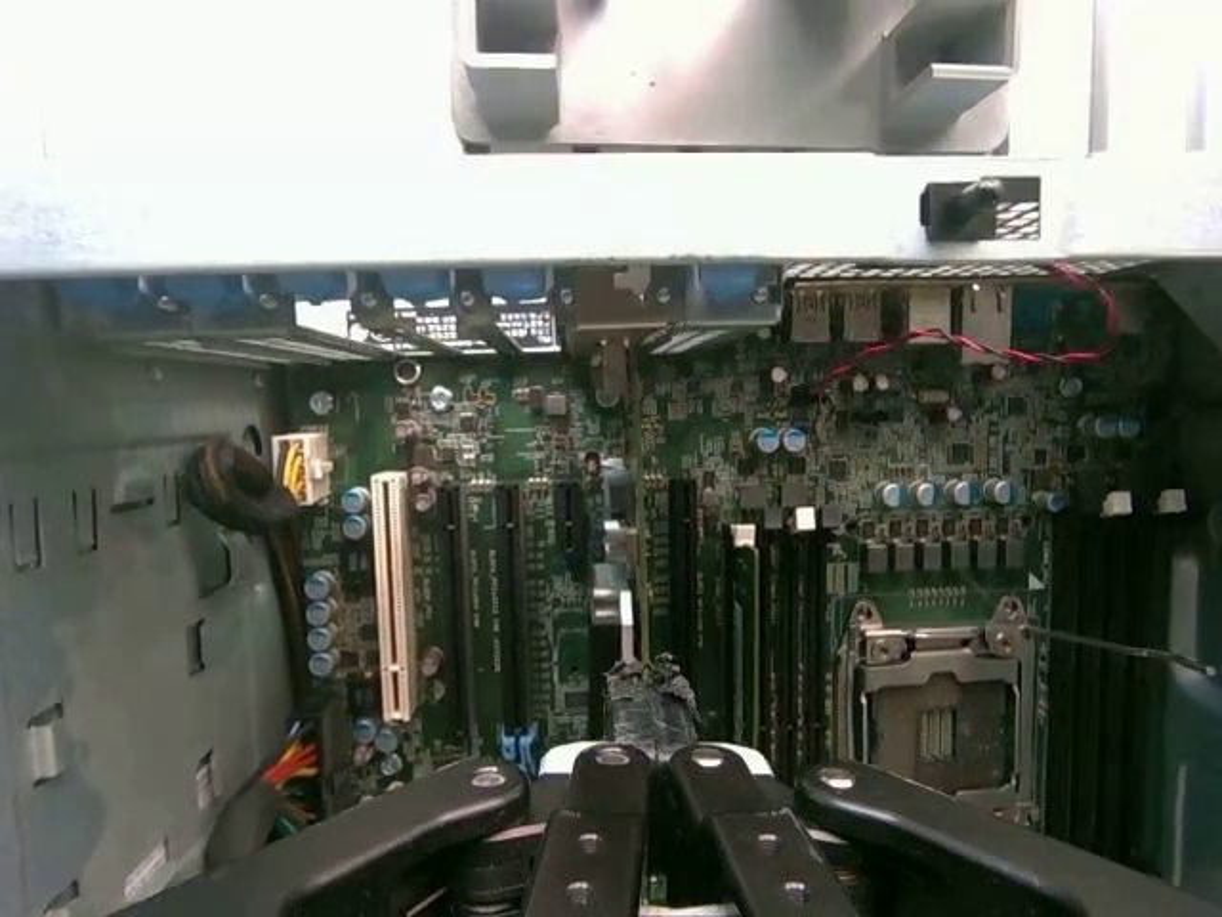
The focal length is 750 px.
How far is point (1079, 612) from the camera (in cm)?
28.0
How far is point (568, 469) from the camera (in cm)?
26.9
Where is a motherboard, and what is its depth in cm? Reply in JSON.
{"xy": [804, 511], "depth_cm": 25.5}
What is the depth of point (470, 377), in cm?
26.5
